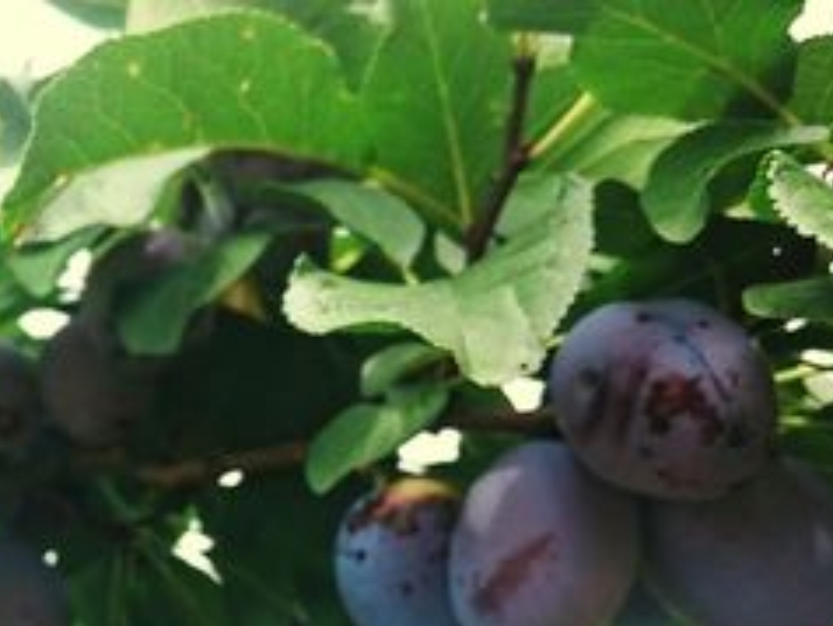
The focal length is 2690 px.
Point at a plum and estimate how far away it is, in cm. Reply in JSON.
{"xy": [663, 400], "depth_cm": 46.0}
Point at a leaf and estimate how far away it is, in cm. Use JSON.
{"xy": [187, 103], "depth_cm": 51.2}
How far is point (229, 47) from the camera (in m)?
0.505
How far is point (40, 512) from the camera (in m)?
0.664
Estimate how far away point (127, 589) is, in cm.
68.5
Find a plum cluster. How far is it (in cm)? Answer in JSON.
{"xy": [617, 512], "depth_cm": 49.1}
